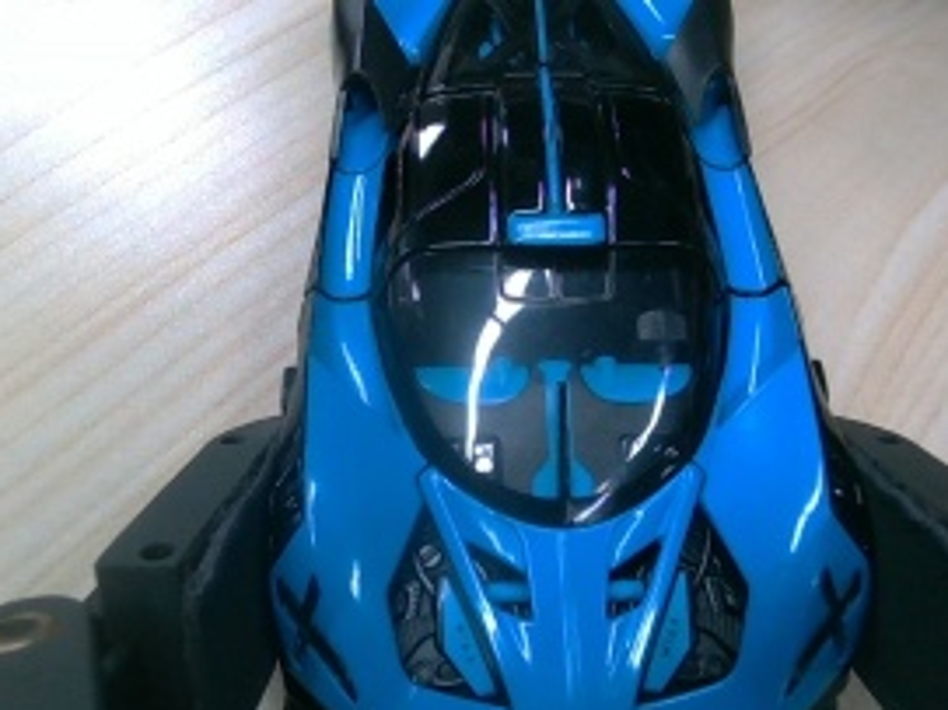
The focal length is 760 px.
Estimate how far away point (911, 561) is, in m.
0.071
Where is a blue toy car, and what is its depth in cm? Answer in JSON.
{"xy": [571, 582], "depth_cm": 7.2}
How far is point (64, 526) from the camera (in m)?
0.109
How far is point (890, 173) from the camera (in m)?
0.143
